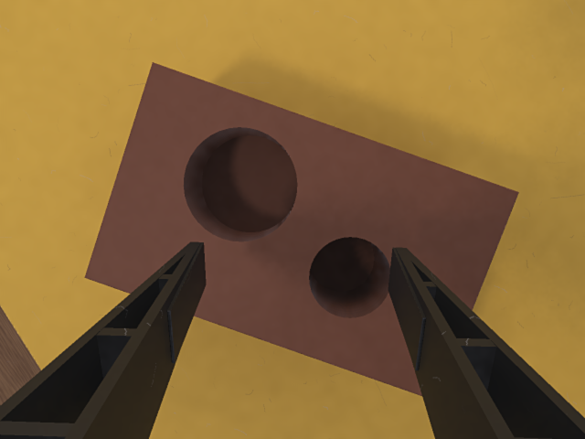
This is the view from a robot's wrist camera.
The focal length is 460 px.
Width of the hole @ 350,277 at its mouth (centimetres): 3.2
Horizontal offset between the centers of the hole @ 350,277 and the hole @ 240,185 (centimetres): 5.6
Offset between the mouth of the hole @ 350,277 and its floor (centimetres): 4.4
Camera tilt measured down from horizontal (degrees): 85
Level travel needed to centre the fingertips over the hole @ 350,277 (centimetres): 2.3
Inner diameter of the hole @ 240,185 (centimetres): 4.4
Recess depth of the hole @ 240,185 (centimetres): 3.3
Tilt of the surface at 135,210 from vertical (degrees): 90
